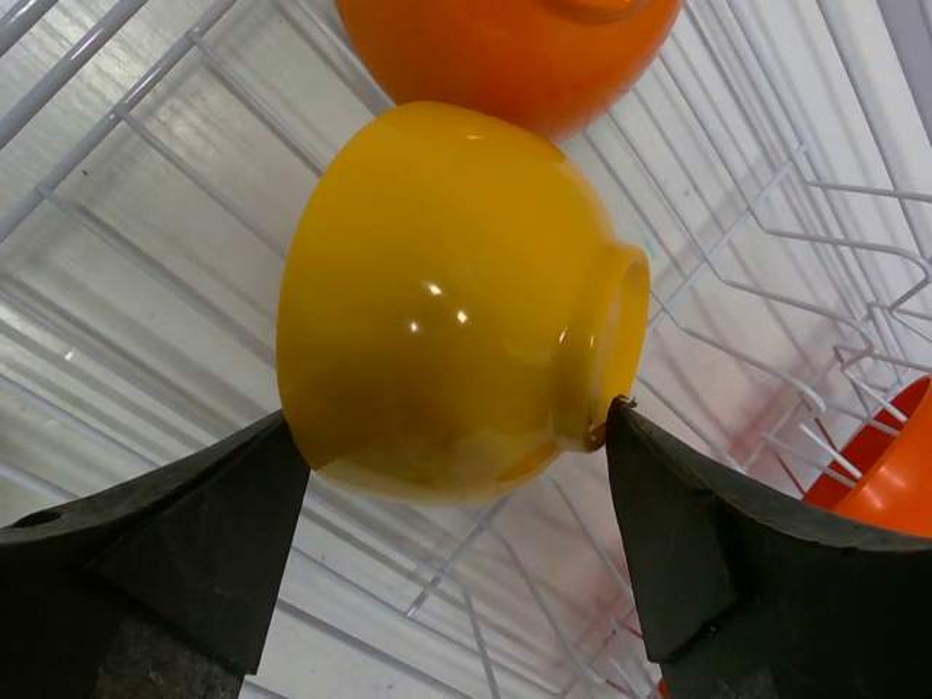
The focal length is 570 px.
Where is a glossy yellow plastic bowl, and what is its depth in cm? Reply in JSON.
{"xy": [463, 306], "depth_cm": 10.8}
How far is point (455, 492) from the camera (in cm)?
12.6
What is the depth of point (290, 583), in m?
0.235
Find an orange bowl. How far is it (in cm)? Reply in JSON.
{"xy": [539, 64], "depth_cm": 15.5}
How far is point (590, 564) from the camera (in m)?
0.301
